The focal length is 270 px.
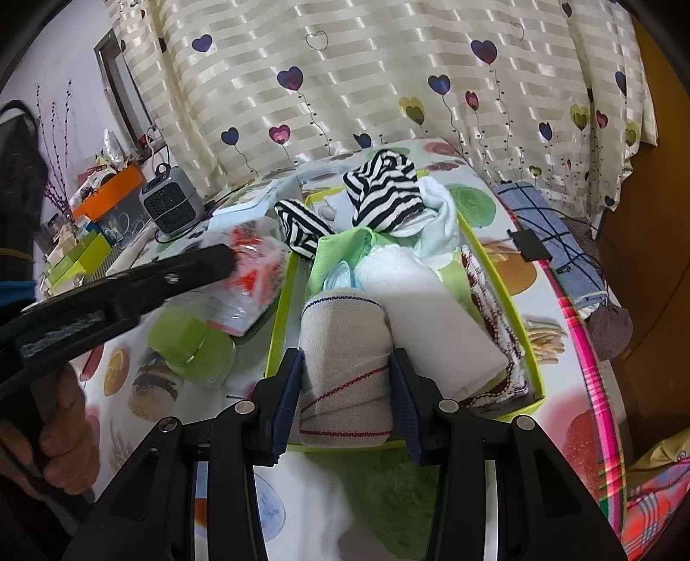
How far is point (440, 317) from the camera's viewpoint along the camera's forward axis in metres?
0.124

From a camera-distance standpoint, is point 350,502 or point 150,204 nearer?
point 350,502

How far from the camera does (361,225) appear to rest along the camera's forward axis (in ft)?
0.604

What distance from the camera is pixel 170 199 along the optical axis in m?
0.417

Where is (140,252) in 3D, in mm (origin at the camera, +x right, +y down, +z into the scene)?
(-487, -89, 499)

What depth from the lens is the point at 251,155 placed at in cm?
56.1

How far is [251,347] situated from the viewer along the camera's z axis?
8.42 inches

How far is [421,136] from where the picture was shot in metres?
0.526

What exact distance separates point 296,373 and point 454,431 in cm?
6.4

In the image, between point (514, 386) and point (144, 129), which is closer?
point (514, 386)

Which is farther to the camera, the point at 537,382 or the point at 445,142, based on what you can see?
the point at 445,142

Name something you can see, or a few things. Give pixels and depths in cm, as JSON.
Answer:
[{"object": "green lid", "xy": [194, 345], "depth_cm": 16.4}, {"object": "rolled beige cloth", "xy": [345, 345], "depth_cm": 11.3}, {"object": "pale green cloth", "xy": [345, 250], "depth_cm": 17.2}, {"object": "rolled white towel", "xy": [427, 311], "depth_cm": 12.8}, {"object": "light blue towel", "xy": [440, 225], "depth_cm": 18.0}]

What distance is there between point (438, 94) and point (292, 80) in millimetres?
328

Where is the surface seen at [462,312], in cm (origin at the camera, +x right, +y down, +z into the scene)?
(6.1, 1.2, 12.5)

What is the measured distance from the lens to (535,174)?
51.8 centimetres

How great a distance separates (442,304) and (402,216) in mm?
75

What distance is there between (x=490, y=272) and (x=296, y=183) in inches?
11.16

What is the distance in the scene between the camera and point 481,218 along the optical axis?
25.6cm
